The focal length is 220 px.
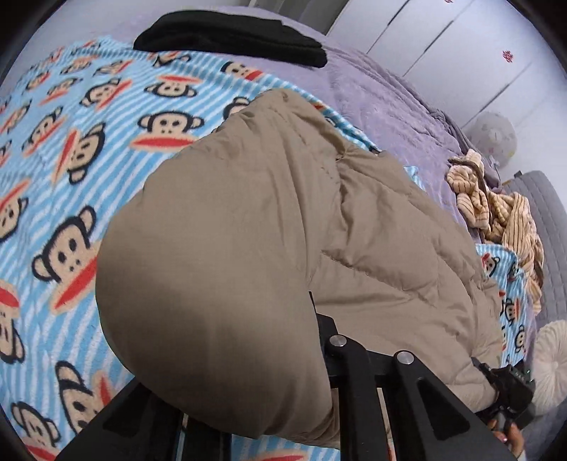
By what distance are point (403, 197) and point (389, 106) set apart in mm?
551

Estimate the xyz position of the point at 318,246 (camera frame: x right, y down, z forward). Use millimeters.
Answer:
(21, 3, 141)

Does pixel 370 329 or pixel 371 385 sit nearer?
pixel 371 385

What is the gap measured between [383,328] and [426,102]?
1.323 meters

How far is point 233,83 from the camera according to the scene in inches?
10.08

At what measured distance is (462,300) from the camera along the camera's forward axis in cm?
16.2

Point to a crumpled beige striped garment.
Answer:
(496, 213)

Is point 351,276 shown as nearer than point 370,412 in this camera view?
No

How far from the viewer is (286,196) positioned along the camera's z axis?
0.425 ft

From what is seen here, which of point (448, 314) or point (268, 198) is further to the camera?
point (448, 314)

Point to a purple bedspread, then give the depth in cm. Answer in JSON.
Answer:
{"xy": [390, 106], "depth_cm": 53.9}

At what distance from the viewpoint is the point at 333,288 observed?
136mm

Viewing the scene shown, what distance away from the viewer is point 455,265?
18.4 cm

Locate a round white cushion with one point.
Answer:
(553,351)

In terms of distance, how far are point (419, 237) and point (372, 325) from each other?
9.7 cm

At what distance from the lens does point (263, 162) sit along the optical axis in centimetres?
12.6

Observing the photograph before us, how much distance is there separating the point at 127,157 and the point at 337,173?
203mm

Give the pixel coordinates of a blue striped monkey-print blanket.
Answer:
[89, 142]

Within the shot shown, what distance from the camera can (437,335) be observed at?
13.7 cm

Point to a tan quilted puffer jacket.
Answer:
[284,231]

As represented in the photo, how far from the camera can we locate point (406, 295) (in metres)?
0.150

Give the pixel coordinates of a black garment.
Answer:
(230, 35)

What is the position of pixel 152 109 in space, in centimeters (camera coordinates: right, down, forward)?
(-16.1, -16.1, 19.2)
